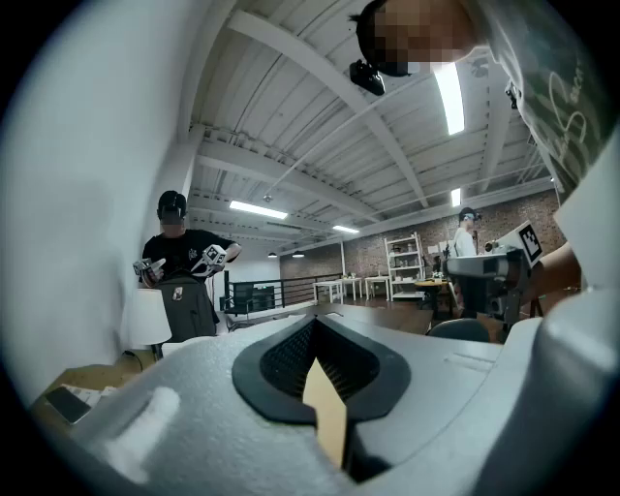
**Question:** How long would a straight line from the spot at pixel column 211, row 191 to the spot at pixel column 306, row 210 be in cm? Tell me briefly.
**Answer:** About 263cm, straight-line.

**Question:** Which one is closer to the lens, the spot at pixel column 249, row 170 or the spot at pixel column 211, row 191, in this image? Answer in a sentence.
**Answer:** It looks like the spot at pixel column 249, row 170 is nearer.

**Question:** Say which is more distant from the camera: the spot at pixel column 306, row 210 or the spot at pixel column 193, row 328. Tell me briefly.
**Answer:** The spot at pixel column 306, row 210, by depth.

